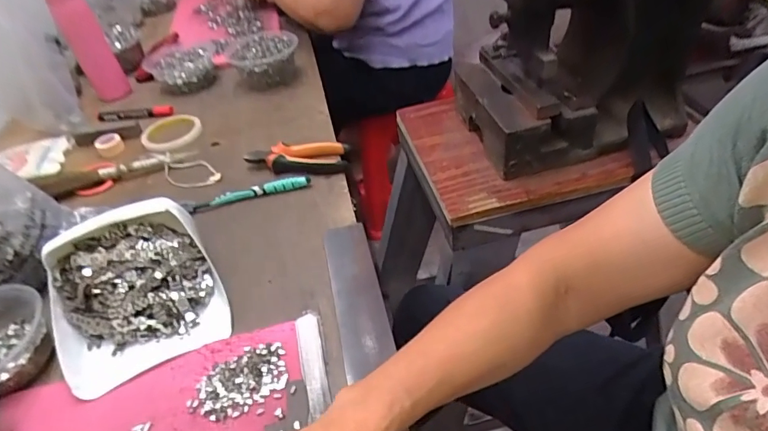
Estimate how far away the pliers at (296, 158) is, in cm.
66.9
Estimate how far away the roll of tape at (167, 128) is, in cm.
78.9
